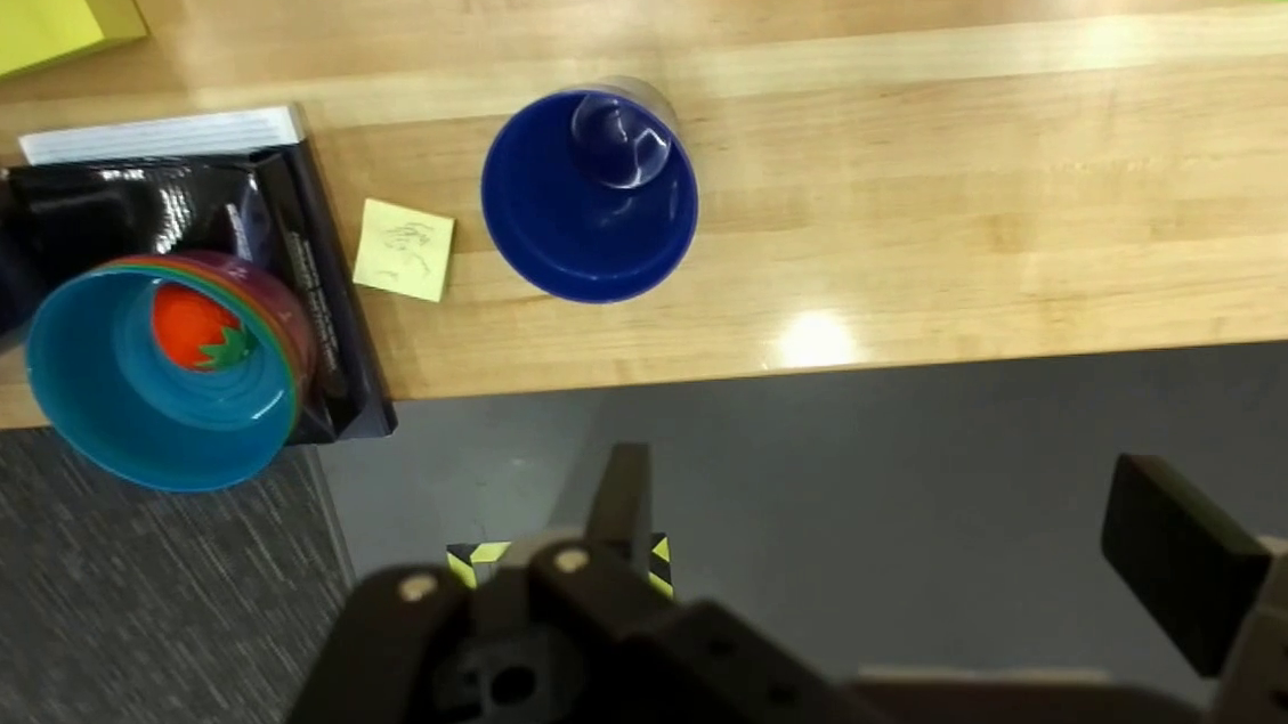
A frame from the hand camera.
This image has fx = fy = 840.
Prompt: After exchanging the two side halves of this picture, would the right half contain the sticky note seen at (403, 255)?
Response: Yes

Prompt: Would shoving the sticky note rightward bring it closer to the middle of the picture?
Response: Yes

